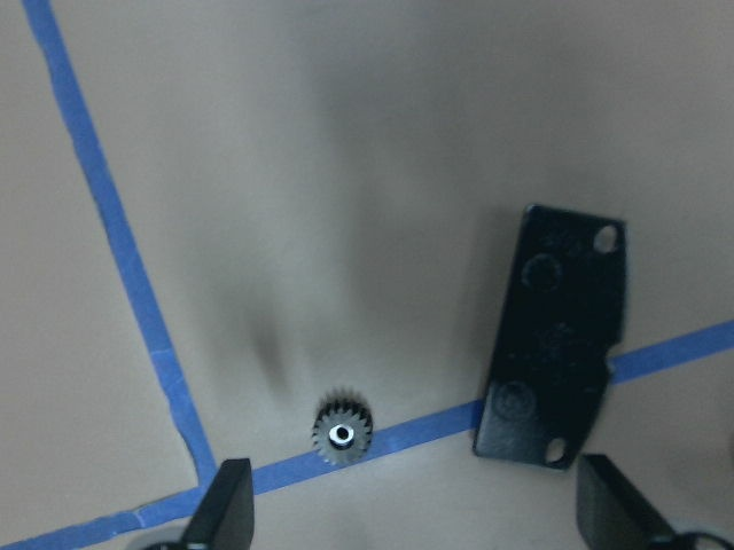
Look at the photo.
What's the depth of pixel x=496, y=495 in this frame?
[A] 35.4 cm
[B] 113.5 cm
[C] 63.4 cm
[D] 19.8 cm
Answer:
D
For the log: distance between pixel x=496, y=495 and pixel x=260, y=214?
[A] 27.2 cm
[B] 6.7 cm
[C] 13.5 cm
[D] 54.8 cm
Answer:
C
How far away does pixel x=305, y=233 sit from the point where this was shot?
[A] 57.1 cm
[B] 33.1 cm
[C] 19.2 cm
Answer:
C
